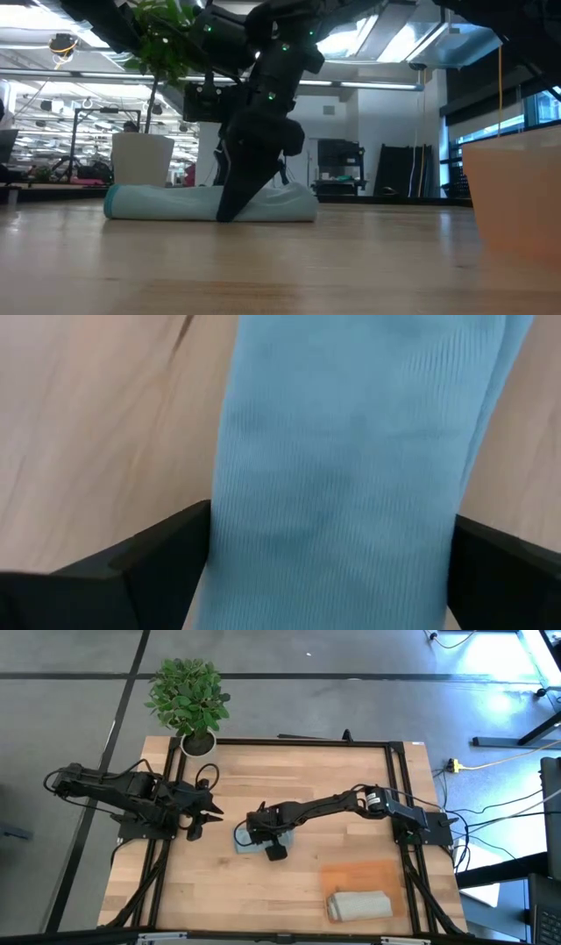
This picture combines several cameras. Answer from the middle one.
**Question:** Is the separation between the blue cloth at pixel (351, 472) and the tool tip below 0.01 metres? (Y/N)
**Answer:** N

